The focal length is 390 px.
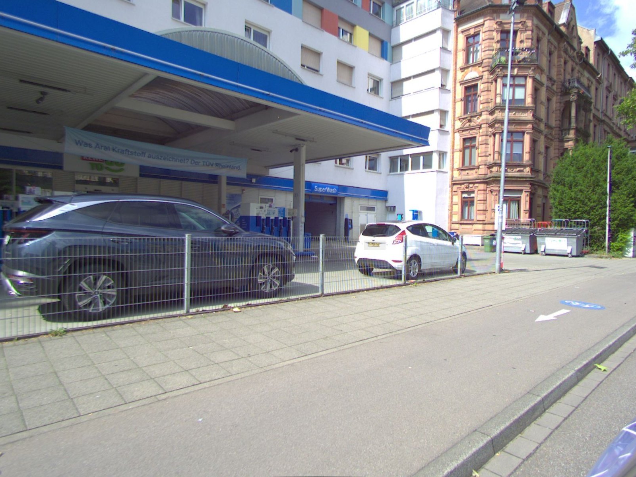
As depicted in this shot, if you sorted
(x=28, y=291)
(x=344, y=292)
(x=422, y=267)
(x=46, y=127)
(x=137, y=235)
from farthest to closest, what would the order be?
(x=46, y=127)
(x=422, y=267)
(x=344, y=292)
(x=137, y=235)
(x=28, y=291)

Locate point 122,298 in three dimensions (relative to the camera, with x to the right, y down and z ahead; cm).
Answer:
(-258, 76, 522)

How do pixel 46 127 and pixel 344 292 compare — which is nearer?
pixel 344 292

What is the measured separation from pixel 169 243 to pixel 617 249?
78.4 feet

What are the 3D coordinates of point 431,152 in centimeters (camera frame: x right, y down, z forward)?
(819, -596, 2836)

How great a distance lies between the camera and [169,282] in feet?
18.6

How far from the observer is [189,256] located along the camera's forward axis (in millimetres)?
5907

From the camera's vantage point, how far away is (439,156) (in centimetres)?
2806

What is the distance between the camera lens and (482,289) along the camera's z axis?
338 inches

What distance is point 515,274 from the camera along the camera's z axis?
1117 cm

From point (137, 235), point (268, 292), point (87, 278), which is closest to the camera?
point (87, 278)

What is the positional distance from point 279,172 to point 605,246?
18.9 meters

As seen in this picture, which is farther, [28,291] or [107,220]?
[107,220]

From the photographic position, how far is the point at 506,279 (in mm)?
10167

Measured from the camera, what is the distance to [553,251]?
2108cm

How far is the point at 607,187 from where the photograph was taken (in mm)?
20627

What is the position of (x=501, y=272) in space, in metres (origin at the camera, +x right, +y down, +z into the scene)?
(5.40, 0.95, 11.65)

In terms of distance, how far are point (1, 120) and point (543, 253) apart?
24740mm

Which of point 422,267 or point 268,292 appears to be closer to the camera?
point 268,292

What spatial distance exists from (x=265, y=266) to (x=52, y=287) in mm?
2873

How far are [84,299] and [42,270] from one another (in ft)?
2.23

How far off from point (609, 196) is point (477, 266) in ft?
43.4

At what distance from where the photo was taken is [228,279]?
19.4ft
